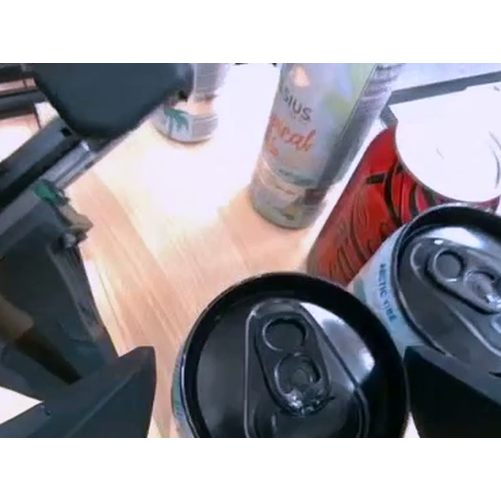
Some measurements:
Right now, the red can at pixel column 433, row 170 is 12.2 centimeters from the gripper tips.
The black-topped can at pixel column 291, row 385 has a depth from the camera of 10.1 centimeters.
